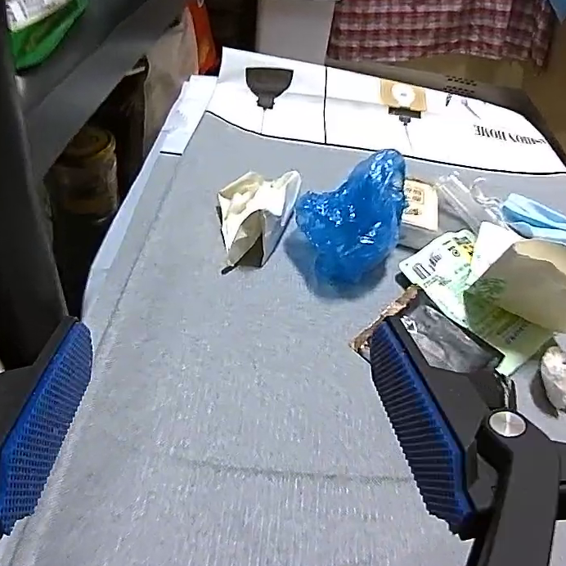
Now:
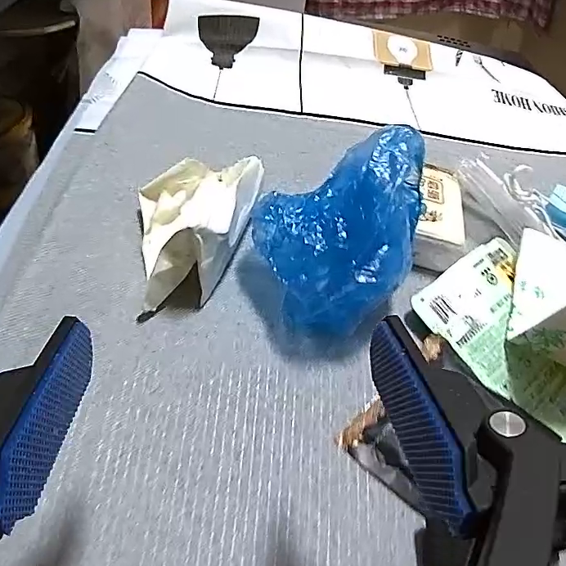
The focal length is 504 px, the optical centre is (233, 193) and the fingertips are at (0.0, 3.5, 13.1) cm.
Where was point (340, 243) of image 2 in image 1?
[351, 219]
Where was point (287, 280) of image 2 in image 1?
[318, 245]
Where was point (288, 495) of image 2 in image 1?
[319, 376]
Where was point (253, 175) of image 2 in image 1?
[294, 182]
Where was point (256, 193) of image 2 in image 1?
[297, 193]
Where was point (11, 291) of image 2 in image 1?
[139, 255]
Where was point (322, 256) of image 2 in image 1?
[340, 228]
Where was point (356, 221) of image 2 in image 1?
[361, 207]
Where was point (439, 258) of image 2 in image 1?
[419, 240]
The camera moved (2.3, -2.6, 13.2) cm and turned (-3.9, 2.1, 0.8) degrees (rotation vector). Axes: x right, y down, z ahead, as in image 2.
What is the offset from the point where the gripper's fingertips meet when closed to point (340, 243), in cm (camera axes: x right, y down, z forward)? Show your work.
Same point in image 1: (351, 219)
Lens distortion: small
With the camera's turn undone = (351, 219) rotated by (3.9, -2.1, -0.8) degrees = (332, 183)
Shift in y = 183 - 243 = -60 px
Pixels from centre = 183 - 193 = -10 px
Depth = (focal length * move down - pixels from centre * move ahead) / shift = (504 * (-2.6) - (-10) * 13.2) / (-60) = (-1310.4 - (-132)) / (-60) = -1178.4 / (-60) = 19.6 cm
Right of the camera = (x - centre x) * depth / focal length = (340 - 233) * 19.6 / 504 = 4.2 cm
Down from the camera = (y - centre y) * depth / focal length = (243 - 193) * 19.6 / 504 = 1.9 cm
From the fingertips = (right, down, depth) - fingertips = (4.2, 1.9, 19.6) - (0.0, 3.5, 13.1) = (4.2, -1.6, 6.5) cm
Would the fingertips close on that exact spot? no
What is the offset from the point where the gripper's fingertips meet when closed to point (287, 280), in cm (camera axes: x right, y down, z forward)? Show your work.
Same point in image 1: (318, 245)
Lens distortion: small
With the camera's turn undone = (318, 245) rotated by (3.9, -2.1, -0.8) degrees = (299, 209)
Shift in y = 209 - 280 = -71 px
Pixels from centre = 209 - 193 = 16 px
Depth = (focal length * move down - pixels from centre * move ahead) / shift = (504 * (-2.6) - 16 * 13.2) / (-71) = (-1310.4 - 211.2) / (-71) = -1521.6 / (-71) = 21.4 cm
Right of the camera = (x - centre x) * depth / focal length = (287 - 233) * 21.4 / 504 = 2.3 cm
Down from the camera = (y - centre y) * depth / focal length = (280 - 193) * 21.4 / 504 = 3.7 cm
From the fingertips = (right, down, depth) - fingertips = (2.3, 3.7, 21.4) - (0.0, 3.5, 13.1) = (2.3, 0.2, 8.3) cm
Would the fingertips close on that exact spot? no
